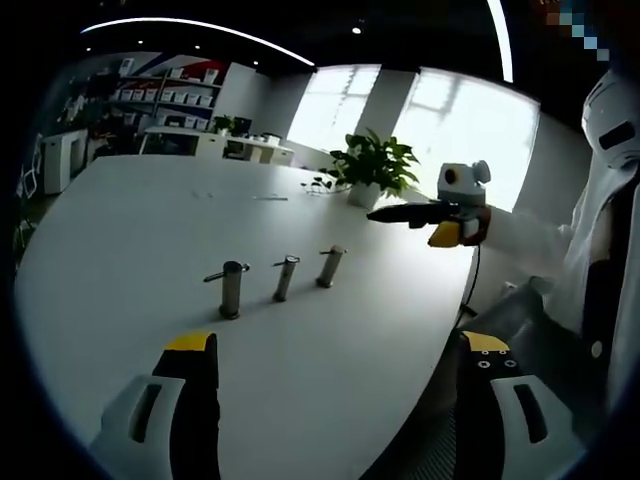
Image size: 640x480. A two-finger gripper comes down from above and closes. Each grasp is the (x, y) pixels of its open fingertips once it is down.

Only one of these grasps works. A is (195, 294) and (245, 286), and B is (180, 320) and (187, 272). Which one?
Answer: A

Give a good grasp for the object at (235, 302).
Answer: [[183, 293], [259, 288]]

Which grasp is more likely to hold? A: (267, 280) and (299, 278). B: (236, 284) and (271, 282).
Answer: A

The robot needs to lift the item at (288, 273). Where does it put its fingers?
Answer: [[278, 267], [291, 291]]

